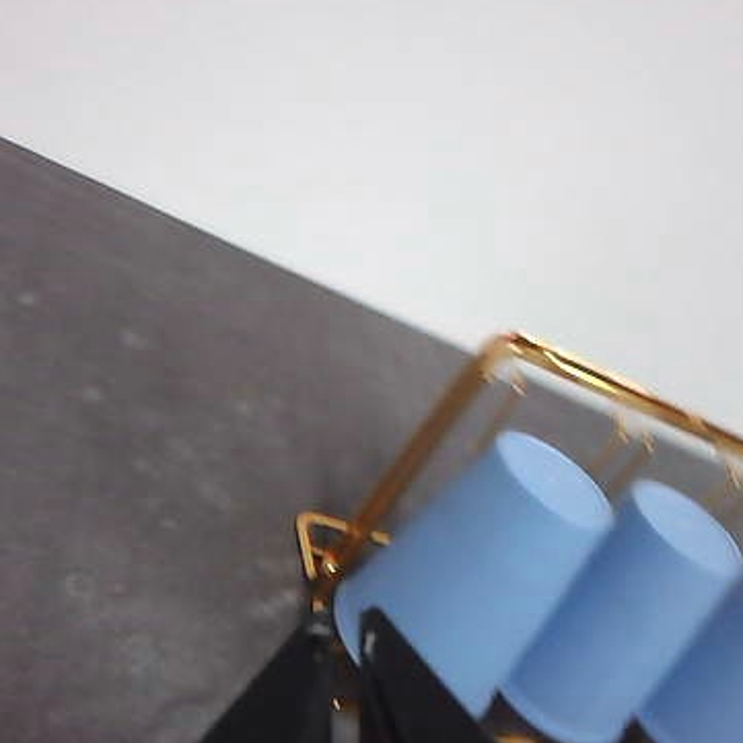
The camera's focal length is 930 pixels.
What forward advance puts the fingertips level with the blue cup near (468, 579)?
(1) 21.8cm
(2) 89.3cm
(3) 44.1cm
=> 1
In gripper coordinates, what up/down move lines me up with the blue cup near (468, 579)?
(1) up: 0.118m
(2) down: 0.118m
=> 2
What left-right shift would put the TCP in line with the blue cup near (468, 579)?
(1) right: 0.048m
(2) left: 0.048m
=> 1
